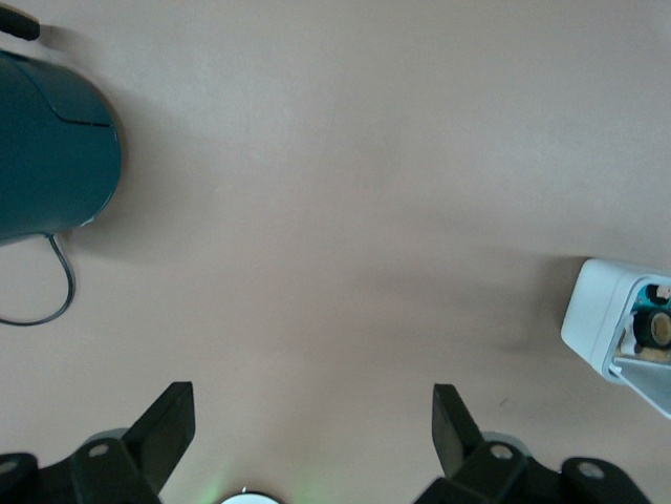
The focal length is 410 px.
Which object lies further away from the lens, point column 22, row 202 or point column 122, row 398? Point column 122, row 398.
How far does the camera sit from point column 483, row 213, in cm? 59.8 cm.
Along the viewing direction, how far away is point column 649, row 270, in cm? 56.4 cm.
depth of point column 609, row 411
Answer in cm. 67.9 cm.
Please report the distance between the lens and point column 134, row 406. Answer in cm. 67.6 cm.
